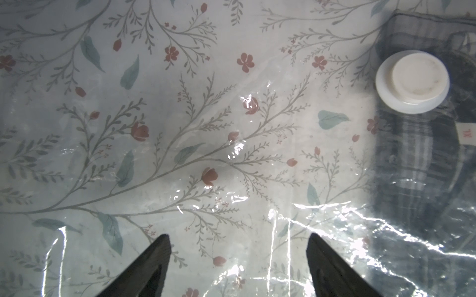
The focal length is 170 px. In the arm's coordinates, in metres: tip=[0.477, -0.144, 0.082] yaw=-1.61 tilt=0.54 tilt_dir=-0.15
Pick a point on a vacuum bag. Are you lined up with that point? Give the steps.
Vacuum bag: pixel (335, 232)
Where the gripper would land: (233, 209)
Offset right in the image ≈ 0.100 m
Offset up in the image ≈ -0.022 m
Image right, in the arm's axes = (cos(yaw), sin(yaw)) = (cos(-1.61), sin(-1.61)) = (-0.039, -0.999)
Image up, in the arm's axes = (-sin(yaw), cos(yaw)) = (0.999, -0.039)
Move = offset right · image right + offset up · image up = 0.100 · (-0.039, -0.999) + (-0.022) · (0.999, -0.039) = (-0.026, -0.099) m
New position = tip + move = (0.477, -0.144) + (-0.026, -0.099) = (0.451, -0.243) m
Distance to move = √((-0.026)² + (-0.099)²) = 0.102 m
Lined up (within 0.02 m)? 0.102 ≥ 0.02, so no
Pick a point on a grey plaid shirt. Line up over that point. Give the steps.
Grey plaid shirt: pixel (412, 159)
Where the gripper would land: (233, 209)
Offset right in the image ≈ 0.164 m
Offset up in the image ≈ 0.044 m
Image right, in the arm's axes = (cos(yaw), sin(yaw)) = (cos(-1.61), sin(-1.61)) = (-0.039, -0.999)
Image up, in the arm's axes = (-sin(yaw), cos(yaw)) = (0.999, -0.039)
Move = offset right · image right + offset up · image up = 0.164 · (-0.039, -0.999) + 0.044 · (0.999, -0.039) = (0.038, -0.166) m
New position = tip + move = (0.477, -0.144) + (0.038, -0.166) = (0.515, -0.310) m
Distance to move = √(0.038² + (-0.166)²) = 0.170 m
Lined up already (within 0.02 m)? 0.170 ≥ 0.02, so no
